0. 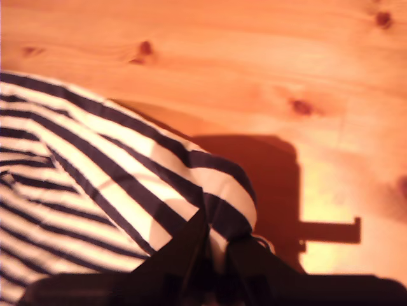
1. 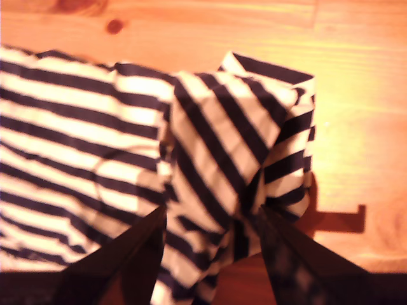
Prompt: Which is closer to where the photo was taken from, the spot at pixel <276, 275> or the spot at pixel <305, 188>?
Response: It's the spot at pixel <276, 275>.

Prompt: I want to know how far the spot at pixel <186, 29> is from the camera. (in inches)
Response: Depth: 8.6 inches.

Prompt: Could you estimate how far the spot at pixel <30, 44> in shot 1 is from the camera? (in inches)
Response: Maybe 9.7 inches.

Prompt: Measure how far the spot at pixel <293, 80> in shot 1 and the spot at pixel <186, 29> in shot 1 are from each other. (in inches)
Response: My estimate is 3.5 inches.

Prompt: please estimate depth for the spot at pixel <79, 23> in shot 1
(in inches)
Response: Somewhere near 9.3 inches.

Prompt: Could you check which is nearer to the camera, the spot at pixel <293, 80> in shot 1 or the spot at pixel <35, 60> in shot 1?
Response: The spot at pixel <293, 80> in shot 1 is closer.

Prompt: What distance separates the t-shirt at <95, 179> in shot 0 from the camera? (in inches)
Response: Depth: 9.9 inches.

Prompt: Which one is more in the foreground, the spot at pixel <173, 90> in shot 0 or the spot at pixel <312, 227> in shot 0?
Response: The spot at pixel <312, 227> in shot 0 is closer to the camera.

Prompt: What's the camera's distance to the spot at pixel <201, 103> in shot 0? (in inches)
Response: 10.8 inches or so.

